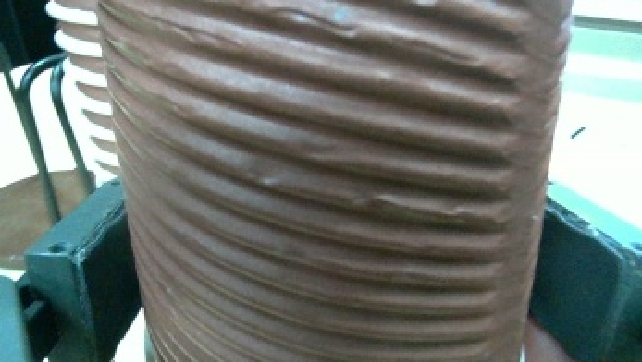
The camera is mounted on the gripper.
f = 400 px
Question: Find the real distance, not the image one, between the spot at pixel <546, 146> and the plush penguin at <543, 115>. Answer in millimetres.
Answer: No plush penguin visible

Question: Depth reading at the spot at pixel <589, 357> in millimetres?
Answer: About 74 mm

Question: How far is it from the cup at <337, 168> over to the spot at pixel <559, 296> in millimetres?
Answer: About 59 mm

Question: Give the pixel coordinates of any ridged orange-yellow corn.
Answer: No ridged orange-yellow corn visible

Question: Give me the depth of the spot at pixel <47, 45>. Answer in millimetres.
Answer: About 1212 mm

